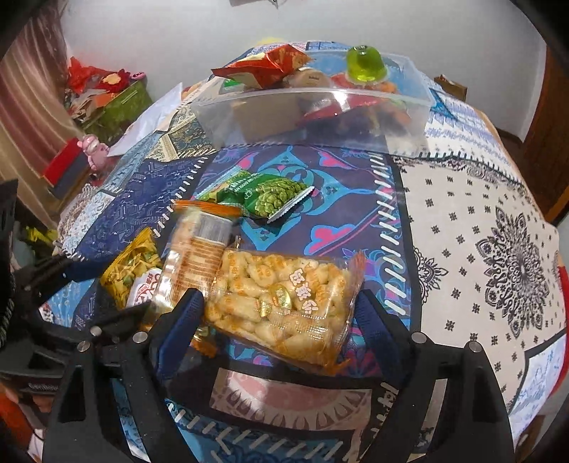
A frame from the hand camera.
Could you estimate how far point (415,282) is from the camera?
About 0.114 meters.

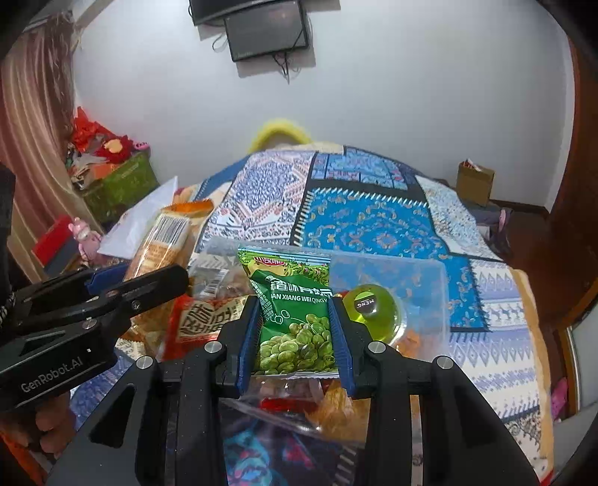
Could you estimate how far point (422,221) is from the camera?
About 0.343 meters.

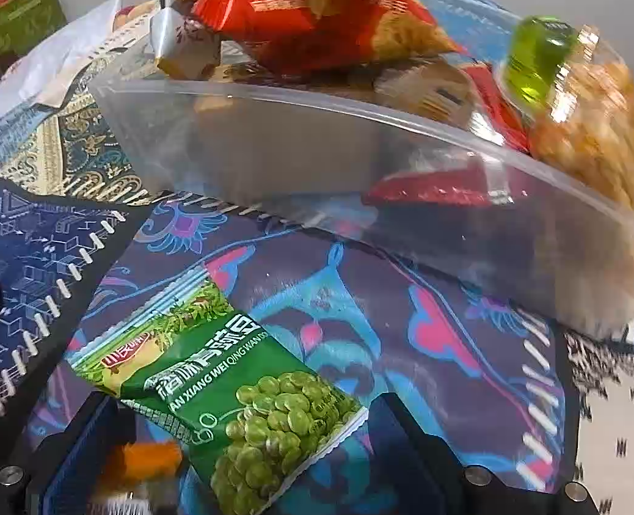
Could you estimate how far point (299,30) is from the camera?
About 0.109 meters.

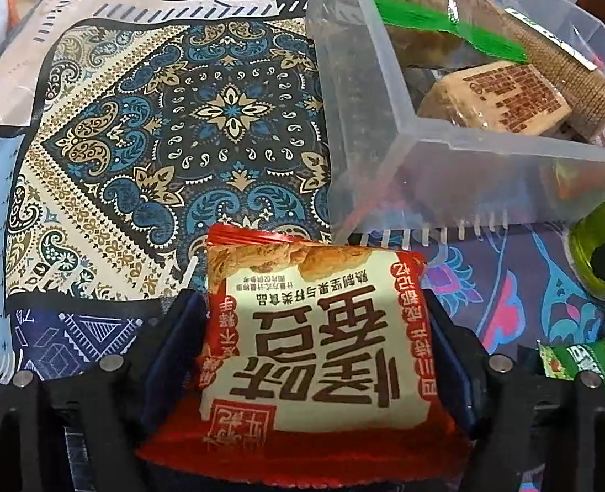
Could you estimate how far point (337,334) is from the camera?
About 0.090 meters.

